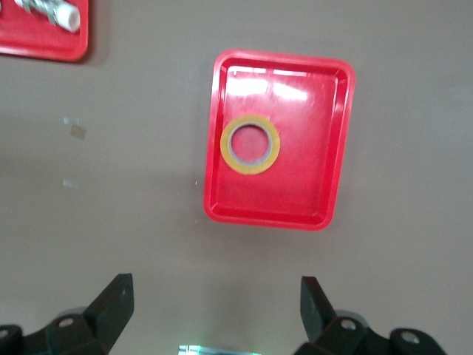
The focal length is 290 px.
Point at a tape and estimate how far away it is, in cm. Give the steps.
Position in the image: (247, 168)
Edges: (220, 144), (279, 144)
Apparent span = 279 − 220 = 59 px
Actual span ≈ 11.1 cm
Depth = focal length × actual span ÷ apparent span = 290 × 11.1 ÷ 59 = 54.6 cm
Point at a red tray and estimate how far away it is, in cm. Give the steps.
Position in the image: (303, 94)
Edges: (269, 225), (286, 54)
Apparent span = √((286 − 269)² + (225 − 54)²) = 172 px
Actual span ≈ 32.8 cm
Depth = focal length × actual span ÷ apparent span = 290 × 32.8 ÷ 172 = 55.3 cm
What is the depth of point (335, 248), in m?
0.621
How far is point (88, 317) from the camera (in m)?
0.113
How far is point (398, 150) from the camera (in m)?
0.578
